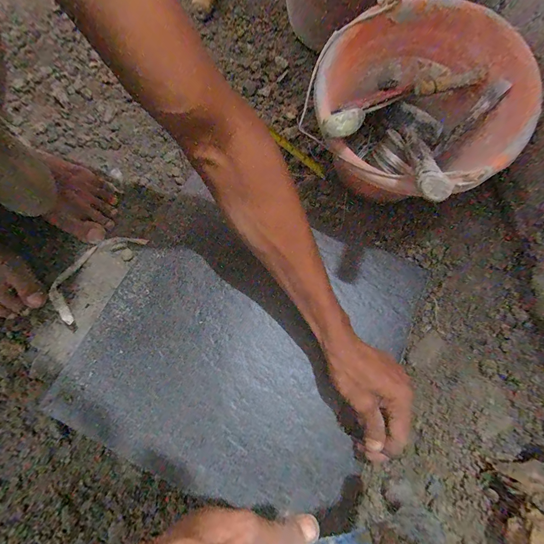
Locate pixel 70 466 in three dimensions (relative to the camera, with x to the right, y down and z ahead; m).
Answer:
(-0.251, 0.242, 0.377)

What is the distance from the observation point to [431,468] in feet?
1.25

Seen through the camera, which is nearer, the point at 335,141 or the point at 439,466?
the point at 335,141

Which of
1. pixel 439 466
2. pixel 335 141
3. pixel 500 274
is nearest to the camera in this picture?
pixel 335 141

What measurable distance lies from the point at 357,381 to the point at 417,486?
0.18m

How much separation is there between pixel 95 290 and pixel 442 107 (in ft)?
1.82

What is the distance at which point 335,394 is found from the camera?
38.7 centimetres

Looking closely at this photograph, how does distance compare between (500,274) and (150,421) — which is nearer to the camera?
(150,421)

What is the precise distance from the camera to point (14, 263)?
16.29 inches

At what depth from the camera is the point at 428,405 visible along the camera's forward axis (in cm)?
40.2

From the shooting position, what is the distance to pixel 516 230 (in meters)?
0.41

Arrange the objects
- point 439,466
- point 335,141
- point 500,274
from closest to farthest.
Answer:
1. point 335,141
2. point 439,466
3. point 500,274

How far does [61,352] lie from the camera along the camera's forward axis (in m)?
0.41

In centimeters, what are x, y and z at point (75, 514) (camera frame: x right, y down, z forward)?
(-23.4, 29.0, 36.1)

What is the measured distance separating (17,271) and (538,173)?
68.3 centimetres

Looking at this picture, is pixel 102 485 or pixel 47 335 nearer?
pixel 102 485

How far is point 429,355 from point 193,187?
45.0 centimetres

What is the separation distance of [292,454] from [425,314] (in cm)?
26.2

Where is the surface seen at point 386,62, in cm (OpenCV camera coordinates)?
(16.0, -29.1, 42.1)

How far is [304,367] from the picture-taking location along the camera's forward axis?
0.40m

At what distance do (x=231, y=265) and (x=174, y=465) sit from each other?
26.0 cm

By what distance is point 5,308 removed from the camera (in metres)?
0.40

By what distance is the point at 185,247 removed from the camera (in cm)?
45.0
